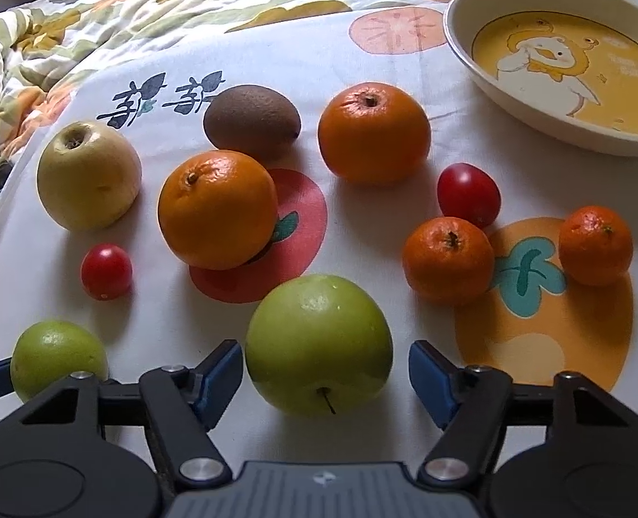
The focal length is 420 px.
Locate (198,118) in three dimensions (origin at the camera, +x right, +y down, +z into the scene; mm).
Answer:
(-91, -105, 292)

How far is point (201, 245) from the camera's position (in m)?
0.192

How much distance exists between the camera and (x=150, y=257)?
0.772 ft

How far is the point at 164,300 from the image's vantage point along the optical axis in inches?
8.57

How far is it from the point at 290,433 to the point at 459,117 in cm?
20.1

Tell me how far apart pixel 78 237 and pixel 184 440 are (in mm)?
246

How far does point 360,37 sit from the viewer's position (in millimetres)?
300

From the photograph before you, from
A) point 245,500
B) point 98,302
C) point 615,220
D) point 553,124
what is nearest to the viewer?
point 245,500

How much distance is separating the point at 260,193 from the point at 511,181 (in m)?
0.132

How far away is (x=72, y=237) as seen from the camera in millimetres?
262

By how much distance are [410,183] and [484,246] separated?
68 mm

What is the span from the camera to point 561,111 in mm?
214

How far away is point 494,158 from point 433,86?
0.239ft

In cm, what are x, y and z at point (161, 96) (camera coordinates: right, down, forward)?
(-13.6, -13.8, 32.1)

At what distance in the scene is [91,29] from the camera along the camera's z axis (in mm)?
903

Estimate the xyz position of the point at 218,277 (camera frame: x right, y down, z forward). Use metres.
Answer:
(-0.053, 0.010, 0.217)

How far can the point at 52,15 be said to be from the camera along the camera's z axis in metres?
1.032

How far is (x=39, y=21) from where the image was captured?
1.005 metres

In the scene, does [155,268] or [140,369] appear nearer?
[140,369]

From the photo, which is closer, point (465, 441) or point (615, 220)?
point (465, 441)

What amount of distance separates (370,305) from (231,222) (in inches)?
3.33

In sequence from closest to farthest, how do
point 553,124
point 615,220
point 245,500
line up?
point 245,500, point 615,220, point 553,124

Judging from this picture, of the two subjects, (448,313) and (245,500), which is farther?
(448,313)
